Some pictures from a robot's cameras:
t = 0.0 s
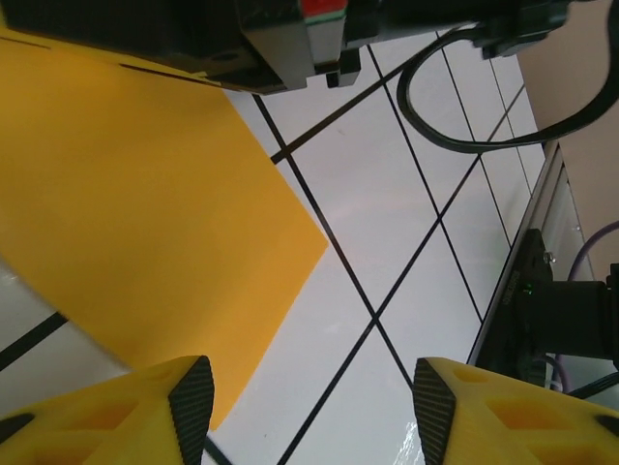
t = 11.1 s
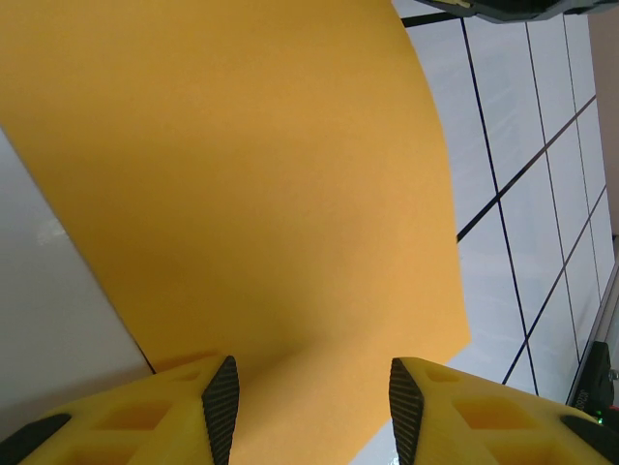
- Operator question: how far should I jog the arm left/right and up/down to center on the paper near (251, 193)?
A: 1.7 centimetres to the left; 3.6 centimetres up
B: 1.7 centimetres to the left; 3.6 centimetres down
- A
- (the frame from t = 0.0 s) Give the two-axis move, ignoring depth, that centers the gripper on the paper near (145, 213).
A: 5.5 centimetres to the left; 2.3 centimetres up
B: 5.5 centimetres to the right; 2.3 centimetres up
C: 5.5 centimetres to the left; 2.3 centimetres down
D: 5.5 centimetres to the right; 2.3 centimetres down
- A
